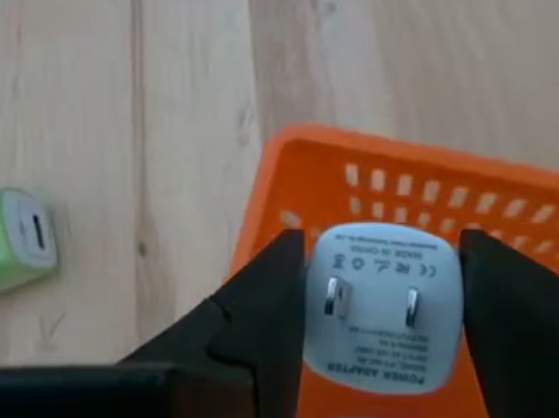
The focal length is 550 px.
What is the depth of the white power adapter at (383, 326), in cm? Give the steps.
Real size ≈ 2.8 cm
Edges: (382, 391), (386, 225)
Apparent size = √((386 - 382)² + (391 - 225)²) = 166 px
Distance = focal length × real size / apparent size = 550 × 2.8 / 166 = 9.3 cm
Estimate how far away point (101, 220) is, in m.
0.187
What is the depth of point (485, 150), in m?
0.178
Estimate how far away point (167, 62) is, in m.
0.202
